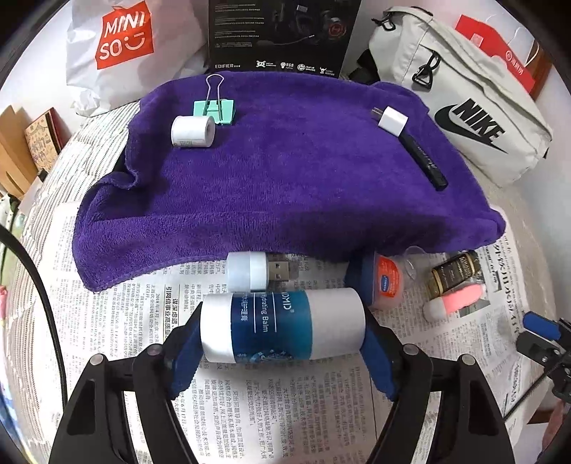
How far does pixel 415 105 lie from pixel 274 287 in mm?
296

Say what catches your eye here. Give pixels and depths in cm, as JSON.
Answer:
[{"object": "purple towel", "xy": [278, 171], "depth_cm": 16.4}, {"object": "newspaper", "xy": [286, 410], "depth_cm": 9.8}]

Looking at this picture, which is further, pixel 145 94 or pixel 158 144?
pixel 145 94

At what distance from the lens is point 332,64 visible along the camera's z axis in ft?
0.819

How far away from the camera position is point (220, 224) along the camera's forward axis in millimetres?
106

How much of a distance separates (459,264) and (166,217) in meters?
0.217

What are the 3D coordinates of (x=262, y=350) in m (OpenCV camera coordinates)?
(-0.008, 0.044, 0.087)

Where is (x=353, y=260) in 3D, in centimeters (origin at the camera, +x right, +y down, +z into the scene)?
(4.4, 0.8, 13.2)

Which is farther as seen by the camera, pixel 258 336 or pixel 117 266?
pixel 117 266

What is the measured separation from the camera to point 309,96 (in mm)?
214

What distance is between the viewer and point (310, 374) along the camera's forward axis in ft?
0.360

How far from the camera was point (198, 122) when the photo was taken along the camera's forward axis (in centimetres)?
14.8

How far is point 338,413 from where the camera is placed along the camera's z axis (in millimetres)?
99

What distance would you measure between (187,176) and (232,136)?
59 mm

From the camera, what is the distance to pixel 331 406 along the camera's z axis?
0.101m

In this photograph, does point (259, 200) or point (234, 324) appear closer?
point (234, 324)

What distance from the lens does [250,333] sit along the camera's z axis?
0.086m

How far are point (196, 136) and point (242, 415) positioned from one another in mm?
197
